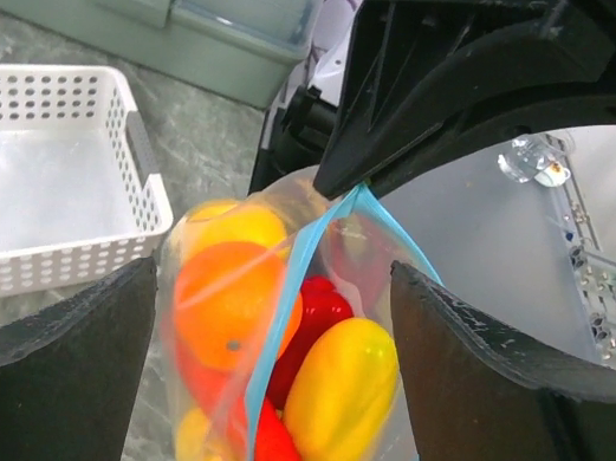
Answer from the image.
Prompt: Compute the lateral displacement of the basket seen at 30,261 from the center of the fingertips. [cm]
Response: Something like 19.9 centimetres to the left.

Prompt: would 11 centimetres of forward travel leave the gripper short of the basket seen at 30,261
True or false?
Response: True

